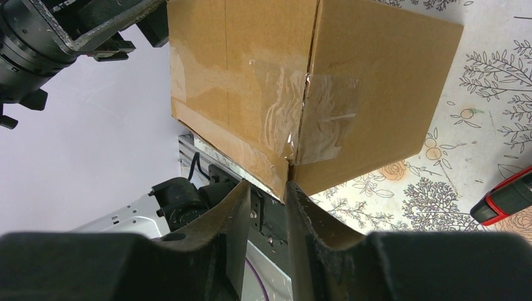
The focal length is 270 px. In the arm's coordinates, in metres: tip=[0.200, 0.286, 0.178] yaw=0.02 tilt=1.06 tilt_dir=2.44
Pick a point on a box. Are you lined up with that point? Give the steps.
Box: at (309, 78)
Spot straight below the gripper: (383, 153)
Error right in the picture ≈ 0.018 m, ignoring height (the point only appears left of the landing spot because of the viewpoint)
Error up in the picture ≈ 0.058 m
Picture right, in the arm's axes = (cos(yaw), sin(yaw)) = (cos(0.02), sin(0.02)) = (1.000, 0.020)
Picture up, in the arm's axes = (-sin(yaw), cos(yaw)) = (-0.020, 1.000)
Move = error right · picture right + error up · picture up = 0.018 · (1.000, 0.020) + 0.058 · (-0.020, 1.000) = (0.017, 0.058) m
Target = tip + move = (0.200, 0.286) + (0.017, 0.058) = (0.217, 0.344) m
Distance to move = √(0.017² + 0.058²) = 0.060 m
Lined up (within 0.02 m)? 0.060 ≥ 0.02, so no
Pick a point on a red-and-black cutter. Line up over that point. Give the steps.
Red-and-black cutter: at (509, 197)
Spot straight below the gripper: (383, 153)
Error right in the picture ≈ 0.076 m
Error up in the picture ≈ -0.016 m
Picture right, in the arm's axes = (cos(yaw), sin(yaw)) = (cos(0.02), sin(0.02)) = (1.000, 0.020)
Picture up, in the arm's axes = (-sin(yaw), cos(yaw)) = (-0.020, 1.000)
Move = error right · picture right + error up · picture up = 0.076 · (1.000, 0.020) + (-0.016) · (-0.020, 1.000) = (0.076, -0.014) m
Target = tip + move = (0.200, 0.286) + (0.076, -0.014) = (0.276, 0.272) m
Distance to move = √(0.076² + (-0.014)²) = 0.077 m
Lined up before the move (within 0.02 m)? 0.077 ≥ 0.02, so no
